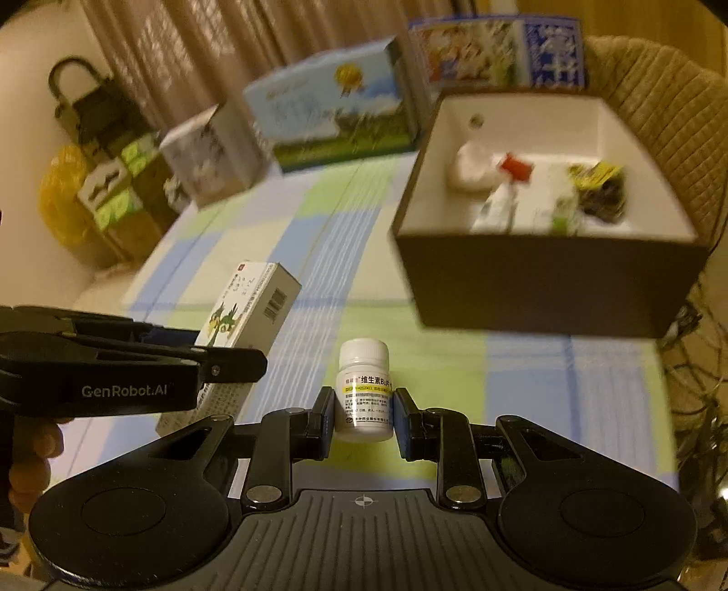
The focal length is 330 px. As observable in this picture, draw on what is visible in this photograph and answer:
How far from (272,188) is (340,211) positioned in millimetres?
213

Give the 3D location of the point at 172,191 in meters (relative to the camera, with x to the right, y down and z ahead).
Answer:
(-0.733, -0.480, 1.110)

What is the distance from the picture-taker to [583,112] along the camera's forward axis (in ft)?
1.153

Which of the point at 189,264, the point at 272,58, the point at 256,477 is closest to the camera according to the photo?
the point at 256,477

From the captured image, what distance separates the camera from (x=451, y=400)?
266 mm

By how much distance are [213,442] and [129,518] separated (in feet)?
0.108

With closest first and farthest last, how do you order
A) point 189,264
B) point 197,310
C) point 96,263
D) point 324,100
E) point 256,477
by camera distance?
point 256,477 → point 197,310 → point 324,100 → point 189,264 → point 96,263

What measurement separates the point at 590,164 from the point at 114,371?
59.1 centimetres

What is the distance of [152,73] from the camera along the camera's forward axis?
1.241 meters

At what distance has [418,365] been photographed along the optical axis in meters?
0.296

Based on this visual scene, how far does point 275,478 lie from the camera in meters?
0.063

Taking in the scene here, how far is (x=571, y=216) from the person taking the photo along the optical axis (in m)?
0.305

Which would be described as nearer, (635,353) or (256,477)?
(256,477)

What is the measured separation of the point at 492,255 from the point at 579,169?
279 mm

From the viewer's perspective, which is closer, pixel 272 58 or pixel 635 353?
pixel 635 353

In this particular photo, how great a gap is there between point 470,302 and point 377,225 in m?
0.215

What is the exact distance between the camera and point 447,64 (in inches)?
17.14

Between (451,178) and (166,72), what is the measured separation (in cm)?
180.7

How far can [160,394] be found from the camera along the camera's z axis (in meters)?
0.122

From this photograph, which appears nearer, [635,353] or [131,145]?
[635,353]

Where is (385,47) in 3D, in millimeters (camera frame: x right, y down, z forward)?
(36, -410, 401)

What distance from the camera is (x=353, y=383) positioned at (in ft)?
0.450

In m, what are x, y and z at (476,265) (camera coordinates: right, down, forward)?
(0.081, -0.036, 0.231)
